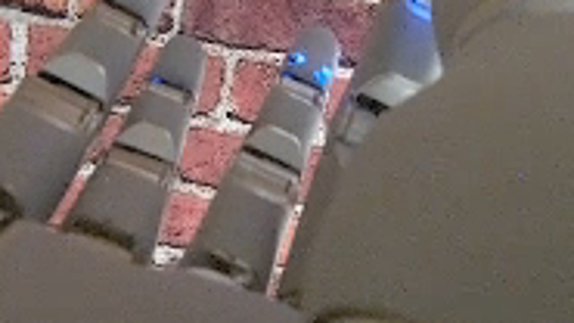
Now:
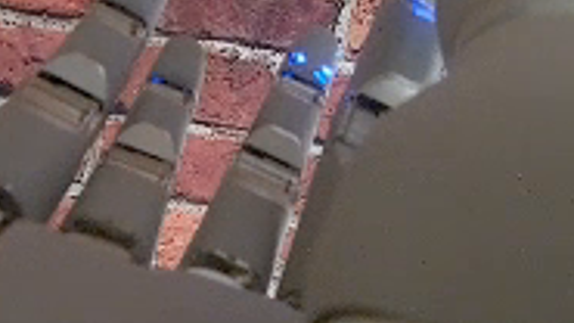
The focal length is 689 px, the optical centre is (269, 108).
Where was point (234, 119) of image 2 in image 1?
hidden
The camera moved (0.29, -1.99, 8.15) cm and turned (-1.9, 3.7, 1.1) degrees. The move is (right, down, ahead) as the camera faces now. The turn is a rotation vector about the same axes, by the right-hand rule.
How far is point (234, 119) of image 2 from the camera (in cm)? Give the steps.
Same point in image 1: hidden, so can't triangulate
Estimated depth ~ 59.7 cm
